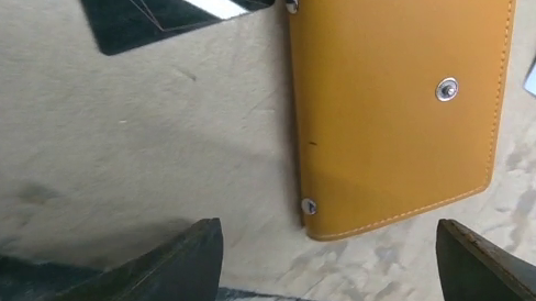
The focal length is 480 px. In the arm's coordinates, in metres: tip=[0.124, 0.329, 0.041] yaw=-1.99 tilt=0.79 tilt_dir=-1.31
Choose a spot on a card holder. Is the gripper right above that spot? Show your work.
Card holder: at (400, 3)
Going straight down, the gripper lands at: (270, 195)
Offset right in the picture: about 0.029 m
Offset up in the picture: about 0.068 m
Picture right, in the arm's axes = (cos(yaw), sin(yaw)) = (cos(-1.99), sin(-1.99)) = (-0.407, -0.913)
Picture up, in the arm's axes = (-sin(yaw), cos(yaw)) = (0.913, -0.407)
Move = offset right * picture right + offset up * picture up = 0.029 * (-0.407, -0.913) + 0.068 * (0.913, -0.407) = (0.050, -0.054) m
New position = tip + move = (0.124, 0.329) + (0.050, -0.054) = (0.174, 0.275) m
Distance to move = sqrt(0.050^2 + (-0.054)^2) = 0.074 m
Lined up (within 0.02 m)? 0.074 >= 0.02, so no
